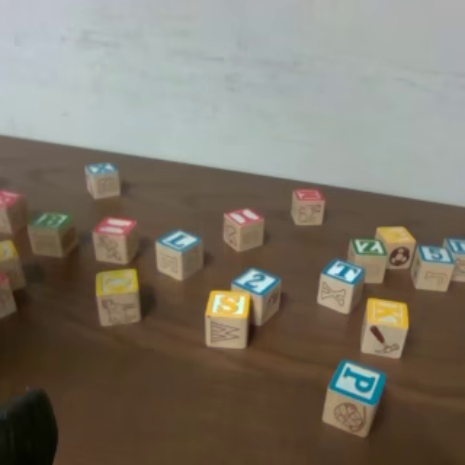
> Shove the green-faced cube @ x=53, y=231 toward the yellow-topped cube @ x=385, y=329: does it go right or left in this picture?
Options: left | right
right
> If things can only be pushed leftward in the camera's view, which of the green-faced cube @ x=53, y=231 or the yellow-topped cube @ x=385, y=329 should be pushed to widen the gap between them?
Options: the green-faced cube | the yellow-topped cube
the green-faced cube
